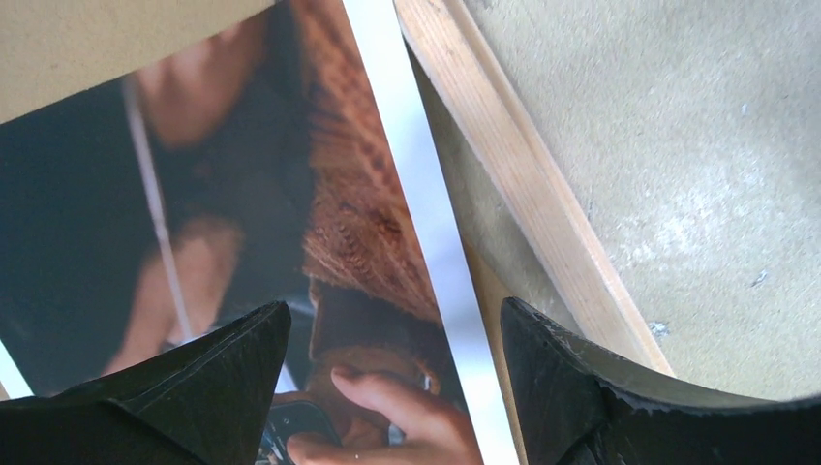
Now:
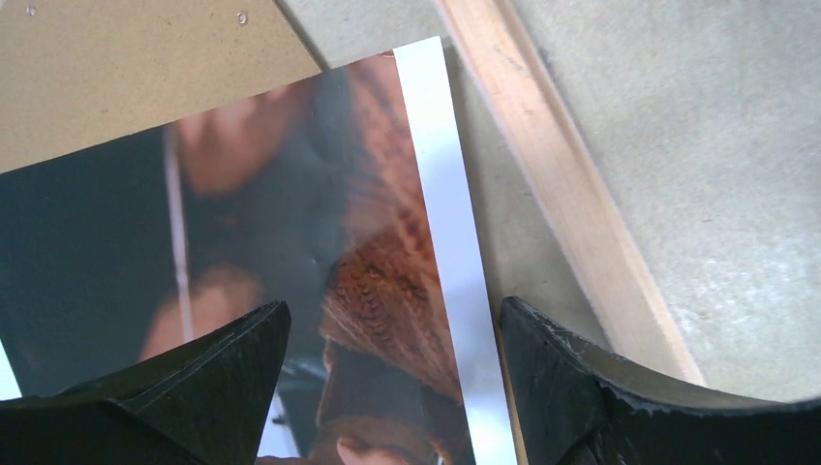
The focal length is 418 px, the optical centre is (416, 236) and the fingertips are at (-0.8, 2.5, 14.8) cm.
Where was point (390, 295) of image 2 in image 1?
[365, 230]
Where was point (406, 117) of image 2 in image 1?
[357, 50]
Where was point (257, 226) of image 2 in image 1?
[229, 173]
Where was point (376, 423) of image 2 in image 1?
[365, 351]
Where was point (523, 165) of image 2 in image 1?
[448, 102]
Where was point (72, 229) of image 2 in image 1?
[39, 193]
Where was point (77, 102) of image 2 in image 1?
[23, 58]
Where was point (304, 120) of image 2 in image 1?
[260, 59]
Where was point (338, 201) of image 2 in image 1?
[304, 141]
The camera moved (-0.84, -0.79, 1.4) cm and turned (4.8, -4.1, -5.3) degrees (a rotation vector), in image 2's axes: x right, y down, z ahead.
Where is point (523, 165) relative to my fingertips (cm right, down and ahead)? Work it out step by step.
In image 1: (448, 102)
Lens distortion: small
Corrected for the turn = (448, 102) rotated by (-4.8, 4.1, 5.3) degrees = (488, 143)
Parallax in x = 488 - 523 = -35 px
Pixels from centre = 488 - 416 = 72 px
Depth = (focal length * move right - pixels from centre * move ahead) / parallax = (418 * (-0.84) - 72 * 1.4) / (-35) = (-351.12 - 100.8) / (-35) = -451.92 / (-35) = 12.9 cm
Right of the camera = (x - centre x) * depth / focal length = (523 - 416) * 12.9 / 418 = 3.3 cm
Down from the camera = (y - centre y) * depth / focal length = (165 - 236) * 12.9 / 418 = -2.2 cm
Offset = (right, down, depth) - fingertips = (3.3, -2.2, 12.9) - (-0.8, 2.5, 14.8) = (4.1, -4.7, -1.9) cm
Between the fingers? no
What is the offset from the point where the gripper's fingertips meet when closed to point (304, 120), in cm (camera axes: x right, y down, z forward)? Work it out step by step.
In image 1: (260, 59)
Lens distortion: too large to triangulate
Depth by eye ≈ 15.6 cm
Right of the camera = (x - centre x) * depth / focal length = (304 - 416) * 15.6 / 418 = -4.2 cm
Down from the camera = (y - centre y) * depth / focal length = (120 - 236) * 15.6 / 418 = -4.3 cm
Offset = (right, down, depth) - fingertips = (-4.2, -4.3, 15.6) - (-0.8, 2.5, 14.8) = (-3.4, -6.8, 0.8) cm
Between the fingers? no
